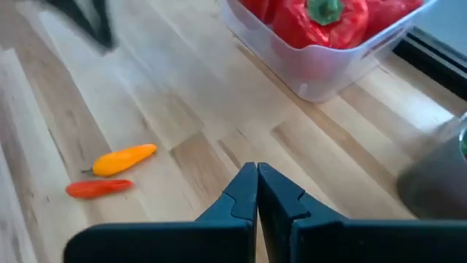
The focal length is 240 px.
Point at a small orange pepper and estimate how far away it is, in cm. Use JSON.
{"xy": [115, 161], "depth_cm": 21.5}
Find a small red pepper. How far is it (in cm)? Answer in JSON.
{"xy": [88, 189], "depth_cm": 20.7}
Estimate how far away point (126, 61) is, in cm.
28.4
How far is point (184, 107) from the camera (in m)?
0.252
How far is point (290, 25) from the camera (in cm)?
20.1
